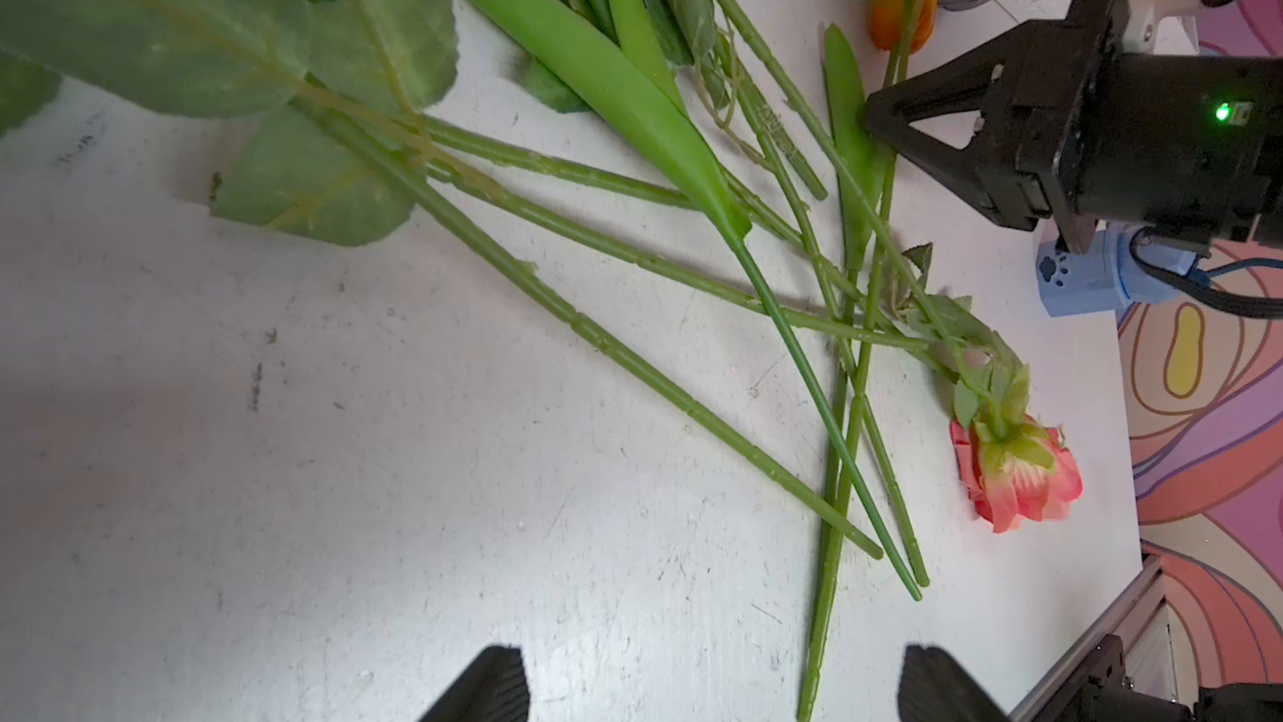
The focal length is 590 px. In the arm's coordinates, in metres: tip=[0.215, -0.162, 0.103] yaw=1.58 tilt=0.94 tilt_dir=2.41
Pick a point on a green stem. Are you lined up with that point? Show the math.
Green stem: at (348, 134)
Spot straight below the gripper: (478, 587)
Gap right in the picture ~ -0.046 m
Gap up in the picture ~ 0.094 m
Picture right, in the arm's axes = (cos(yaw), sin(yaw)) = (cos(1.58), sin(1.58)) = (-0.009, 1.000)
Picture up, in the arm's axes = (-sin(yaw), cos(yaw)) = (-1.000, -0.009)
Move = gap right * picture right + gap up * picture up = -0.046 * (-0.009, 1.000) + 0.094 * (-1.000, -0.009) = (-0.094, -0.047) m
Target = tip + move = (0.215, -0.162) + (-0.094, -0.047) = (0.121, -0.209) m
Length of the move = sqrt((-0.094)**2 + (-0.047)**2) = 0.105 m
Lined up (within 0.02 m)? 0.105 >= 0.02, so no
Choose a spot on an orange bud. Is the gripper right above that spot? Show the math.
Orange bud: at (885, 11)
Spot straight below the gripper: (478, 587)
Gap right in the picture ~ 0.201 m
Gap up in the picture ~ 0.256 m
Picture right, in the arm's axes = (cos(yaw), sin(yaw)) = (cos(1.58), sin(1.58)) = (-0.009, 1.000)
Picture up, in the arm's axes = (-sin(yaw), cos(yaw)) = (-1.000, -0.009)
Move = gap right * picture right + gap up * picture up = 0.201 * (-0.009, 1.000) + 0.256 * (-1.000, -0.009) = (-0.258, 0.199) m
Target = tip + move = (0.215, -0.162) + (-0.258, 0.199) = (-0.043, 0.037) m
Length of the move = sqrt((-0.258)**2 + 0.199**2) = 0.326 m
Lined up (within 0.02 m)? 0.326 >= 0.02, so no
